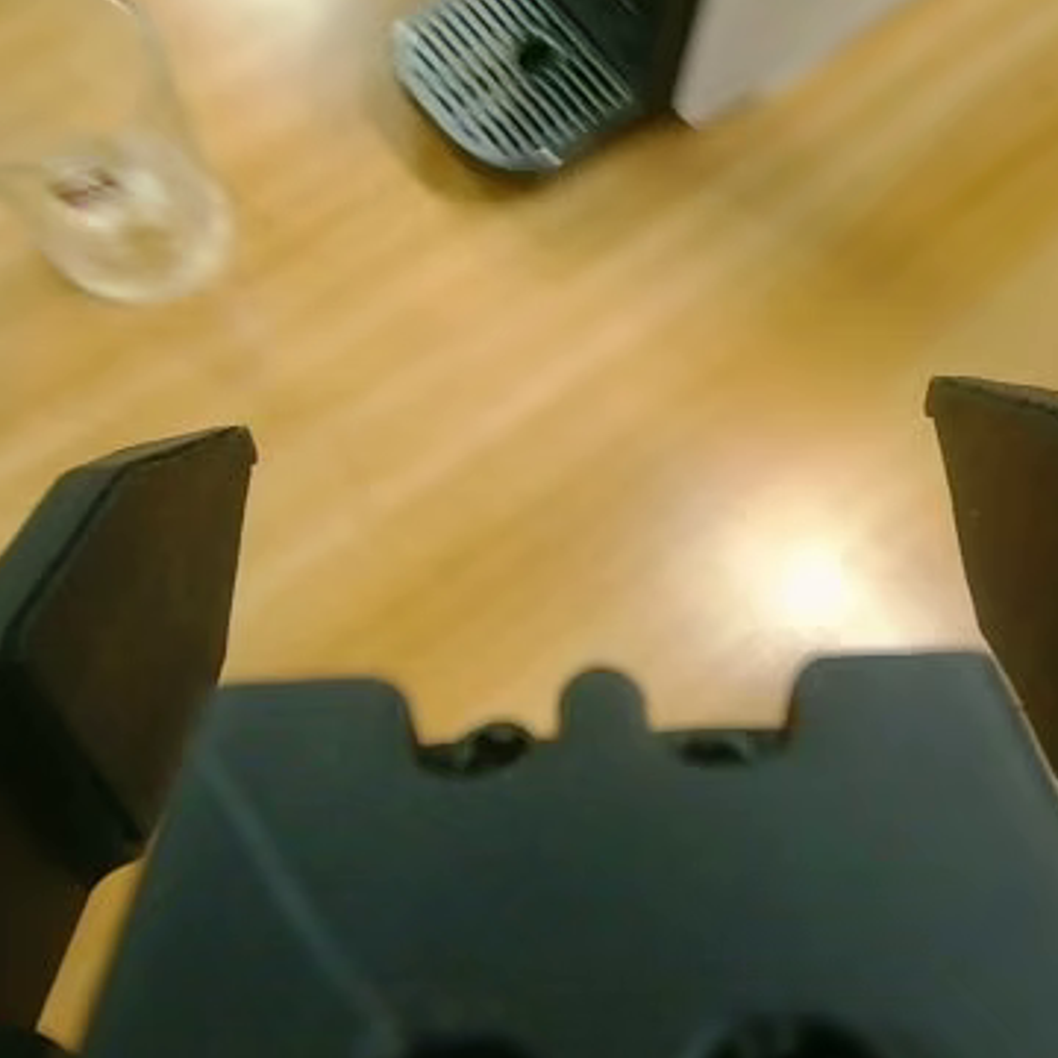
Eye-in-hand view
1. What depth would a depth sensor at the camera report for the drip tray?
Options: 72.1 cm | 16.6 cm | 34.6 cm
34.6 cm
2. What would you say the width of the drip tray is?
Options: 52.5 cm | 28.7 cm | 15.7 cm | 8.6 cm
8.6 cm
